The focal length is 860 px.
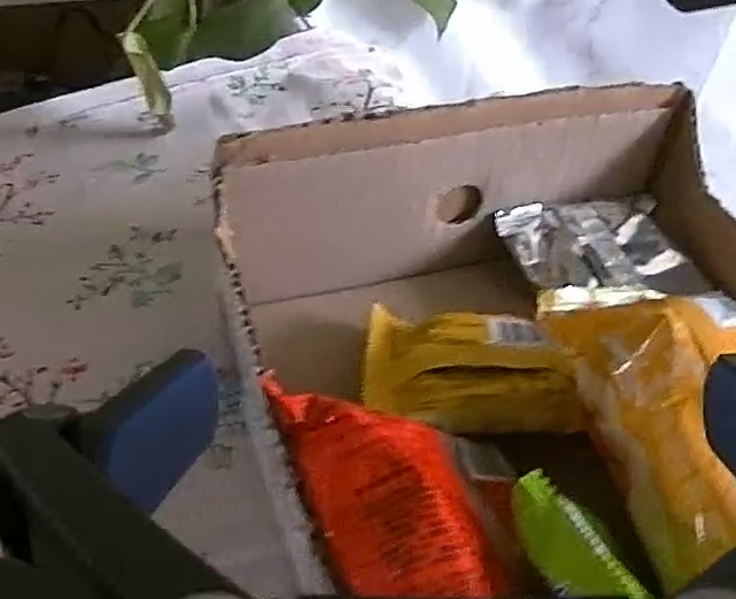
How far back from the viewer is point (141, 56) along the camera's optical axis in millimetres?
348

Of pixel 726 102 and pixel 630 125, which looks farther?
pixel 726 102

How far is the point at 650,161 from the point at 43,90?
628mm

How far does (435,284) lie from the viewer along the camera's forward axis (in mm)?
335

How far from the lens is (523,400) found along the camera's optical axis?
0.260 m

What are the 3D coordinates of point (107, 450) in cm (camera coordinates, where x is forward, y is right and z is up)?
(11.0, -3.5, -2.1)

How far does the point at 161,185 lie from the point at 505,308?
166 millimetres

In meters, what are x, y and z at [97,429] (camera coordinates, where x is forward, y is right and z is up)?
(0.110, -0.036, -0.018)

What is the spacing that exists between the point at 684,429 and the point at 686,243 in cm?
13.1

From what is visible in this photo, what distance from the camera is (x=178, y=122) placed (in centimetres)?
41.6

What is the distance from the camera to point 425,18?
488mm

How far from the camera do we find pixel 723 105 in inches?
22.84

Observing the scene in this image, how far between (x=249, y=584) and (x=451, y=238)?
149mm

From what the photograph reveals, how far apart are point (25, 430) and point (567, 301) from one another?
184mm

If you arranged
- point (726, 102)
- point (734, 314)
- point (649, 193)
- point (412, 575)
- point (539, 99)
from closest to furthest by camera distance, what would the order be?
point (412, 575)
point (734, 314)
point (539, 99)
point (649, 193)
point (726, 102)

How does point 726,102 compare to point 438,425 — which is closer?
point 438,425

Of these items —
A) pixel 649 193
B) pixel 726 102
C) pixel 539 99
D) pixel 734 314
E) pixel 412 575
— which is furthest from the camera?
pixel 726 102

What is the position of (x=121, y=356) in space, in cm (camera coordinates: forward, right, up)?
(31.8, -9.4, -2.4)

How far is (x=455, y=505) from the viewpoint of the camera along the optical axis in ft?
0.698

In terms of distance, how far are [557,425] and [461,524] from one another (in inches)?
2.74

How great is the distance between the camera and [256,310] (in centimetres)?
31.7

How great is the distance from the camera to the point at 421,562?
197 mm
